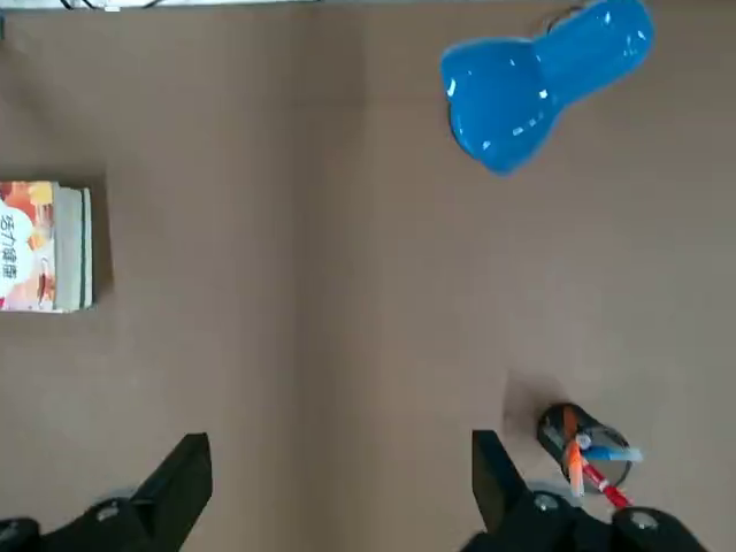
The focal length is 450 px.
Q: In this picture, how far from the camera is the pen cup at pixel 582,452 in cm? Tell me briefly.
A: Roughly 57.4 cm from the viewpoint.
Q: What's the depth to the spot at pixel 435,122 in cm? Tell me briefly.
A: The depth is 62.4 cm.
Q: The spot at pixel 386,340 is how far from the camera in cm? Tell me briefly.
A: Around 64.6 cm.
